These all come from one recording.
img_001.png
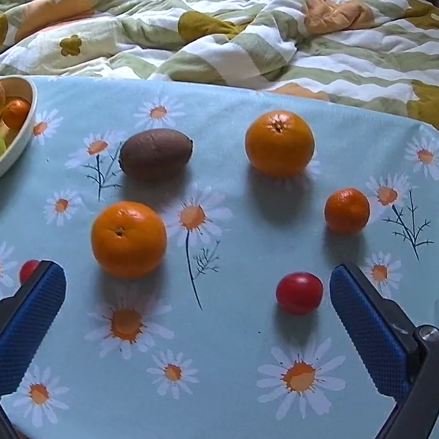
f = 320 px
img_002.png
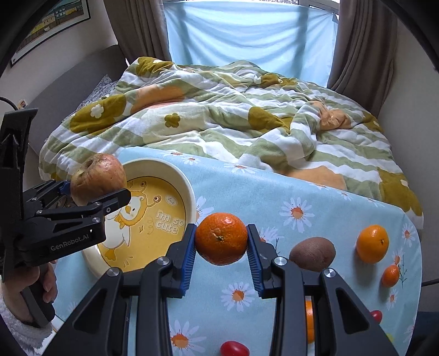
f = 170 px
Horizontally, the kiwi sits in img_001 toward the left.
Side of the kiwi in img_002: right.
